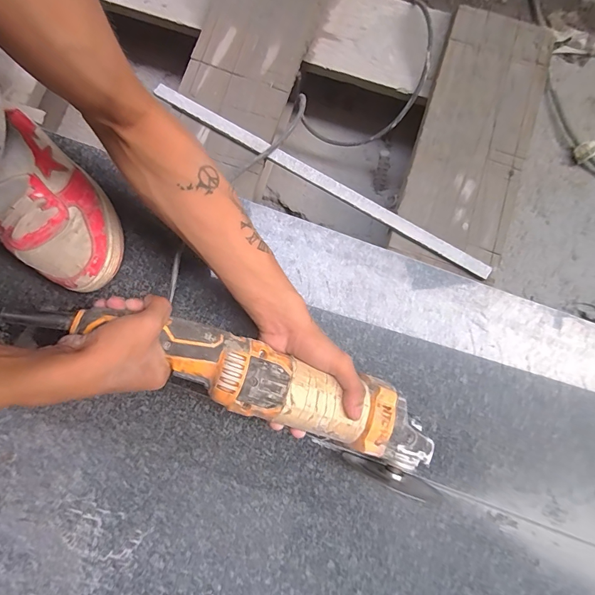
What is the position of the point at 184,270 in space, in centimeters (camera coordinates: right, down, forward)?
(-13.8, -3.5, 45.8)

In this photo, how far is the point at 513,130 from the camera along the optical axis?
0.519m

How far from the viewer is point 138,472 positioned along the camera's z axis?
0.443 m

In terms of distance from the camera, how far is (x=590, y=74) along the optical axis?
0.697m

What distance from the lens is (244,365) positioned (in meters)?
0.354

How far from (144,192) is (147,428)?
0.887 ft

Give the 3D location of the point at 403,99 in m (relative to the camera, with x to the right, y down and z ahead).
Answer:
(0.154, -0.292, 0.551)

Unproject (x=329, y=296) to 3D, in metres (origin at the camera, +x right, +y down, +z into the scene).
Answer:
(0.037, -0.004, 0.476)

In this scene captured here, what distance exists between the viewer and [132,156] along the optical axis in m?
0.307

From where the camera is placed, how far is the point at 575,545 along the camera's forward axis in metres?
0.486

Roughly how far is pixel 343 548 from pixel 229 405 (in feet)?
0.751

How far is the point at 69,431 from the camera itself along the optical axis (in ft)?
1.435

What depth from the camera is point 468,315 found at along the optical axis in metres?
0.491

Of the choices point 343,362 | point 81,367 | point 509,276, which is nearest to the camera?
point 81,367

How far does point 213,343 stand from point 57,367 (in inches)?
5.00

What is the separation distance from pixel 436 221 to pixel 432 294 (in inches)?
4.00

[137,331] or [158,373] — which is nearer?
[137,331]

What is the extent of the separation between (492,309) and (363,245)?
174 mm

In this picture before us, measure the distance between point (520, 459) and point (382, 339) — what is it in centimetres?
20.3

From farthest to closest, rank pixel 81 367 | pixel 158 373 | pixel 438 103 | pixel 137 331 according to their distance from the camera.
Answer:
pixel 438 103, pixel 158 373, pixel 137 331, pixel 81 367

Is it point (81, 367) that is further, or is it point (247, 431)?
point (247, 431)

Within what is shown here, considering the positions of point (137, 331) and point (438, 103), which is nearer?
point (137, 331)

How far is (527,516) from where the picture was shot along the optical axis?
1.581 feet
